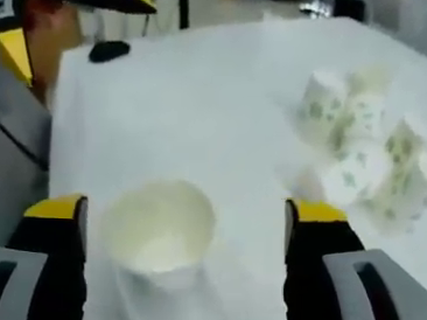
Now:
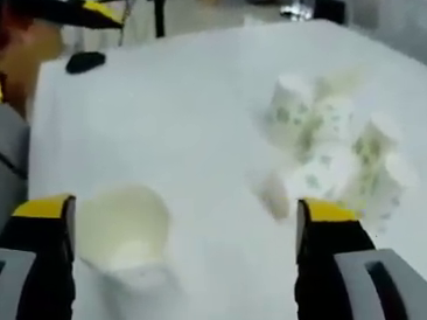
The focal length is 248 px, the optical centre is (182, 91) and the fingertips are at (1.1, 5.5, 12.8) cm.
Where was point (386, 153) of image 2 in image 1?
[418, 153]
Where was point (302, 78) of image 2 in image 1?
[336, 74]
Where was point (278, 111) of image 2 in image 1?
[311, 106]
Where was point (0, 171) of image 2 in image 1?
[20, 160]
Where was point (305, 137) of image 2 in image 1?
[336, 134]
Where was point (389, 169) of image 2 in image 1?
[422, 169]
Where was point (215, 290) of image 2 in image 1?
[244, 288]
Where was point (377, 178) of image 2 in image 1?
[409, 177]
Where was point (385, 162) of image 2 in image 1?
[418, 162]
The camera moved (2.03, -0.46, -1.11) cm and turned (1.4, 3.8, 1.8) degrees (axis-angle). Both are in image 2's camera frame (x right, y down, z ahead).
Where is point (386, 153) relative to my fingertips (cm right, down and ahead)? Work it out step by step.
Same point in image 1: (418, 153)
Lens distortion: too large to triangulate
Estimated depth ≈ 19.8 cm
Right of the camera ≈ 22.4 cm
Down from the camera ≈ 6.8 cm
From the fingertips = (right, down, depth) − fingertips = (22.4, 6.8, 19.8) − (1.1, 5.5, 12.8) = (21.3, 1.3, 7.0) cm
Would closing now pinch that exact spot? no
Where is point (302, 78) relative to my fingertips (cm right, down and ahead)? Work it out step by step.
Same point in image 1: (336, 74)
Lens distortion: too large to triangulate
Estimated depth ≈ 30.8 cm
Right of the camera ≈ 16.2 cm
Down from the camera ≈ -1.7 cm
From the fingertips = (right, down, depth) − fingertips = (16.2, -1.7, 30.8) − (1.1, 5.5, 12.8) = (15.1, -7.2, 18.0) cm
Would closing now pinch that exact spot? no
